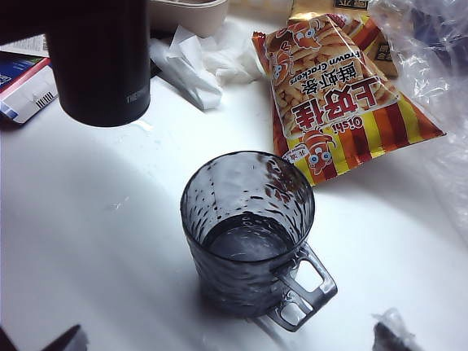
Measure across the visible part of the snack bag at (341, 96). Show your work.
Real size ~ 14.2 cm
Opposite edges: (311, 19), (366, 160)
Size in the image = sqrt((366 - 311)**2 + (160 - 19)**2) = 151 px
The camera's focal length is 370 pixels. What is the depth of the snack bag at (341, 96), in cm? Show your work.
Depth = focal length * real size / size in the image = 370 * 14.2 / 151 = 34.8 cm
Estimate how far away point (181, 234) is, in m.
0.305
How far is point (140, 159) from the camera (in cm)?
35.0
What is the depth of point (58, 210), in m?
0.313
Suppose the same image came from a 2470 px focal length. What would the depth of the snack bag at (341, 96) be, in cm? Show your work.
Depth = focal length * real size / size in the image = 2470 * 14.2 / 151 = 232.3 cm
